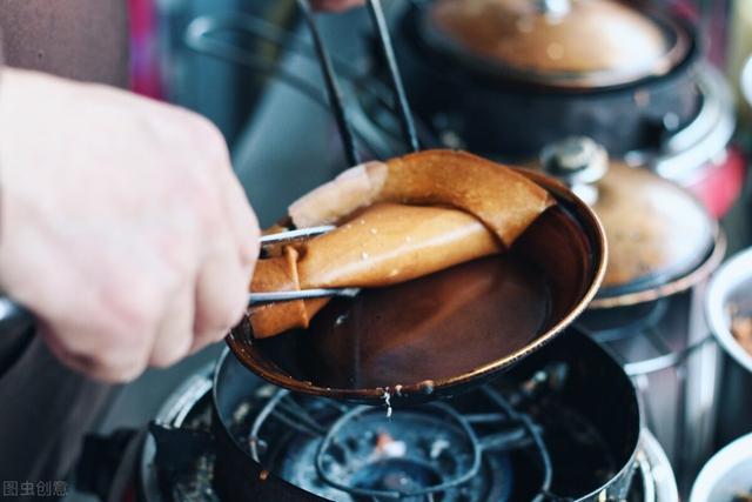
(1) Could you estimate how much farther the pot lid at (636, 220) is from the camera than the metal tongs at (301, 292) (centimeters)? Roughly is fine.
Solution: ~23 centimeters
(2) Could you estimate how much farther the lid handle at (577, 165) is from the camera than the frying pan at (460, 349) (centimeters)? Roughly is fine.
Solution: ~21 centimeters
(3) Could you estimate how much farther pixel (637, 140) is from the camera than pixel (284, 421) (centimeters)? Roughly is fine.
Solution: ~27 centimeters
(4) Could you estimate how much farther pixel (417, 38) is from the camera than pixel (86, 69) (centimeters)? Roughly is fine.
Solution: ~26 centimeters
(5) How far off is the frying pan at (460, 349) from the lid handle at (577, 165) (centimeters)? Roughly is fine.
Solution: ~25 centimeters
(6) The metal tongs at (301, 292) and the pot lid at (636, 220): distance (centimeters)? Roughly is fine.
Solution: ~31 centimeters
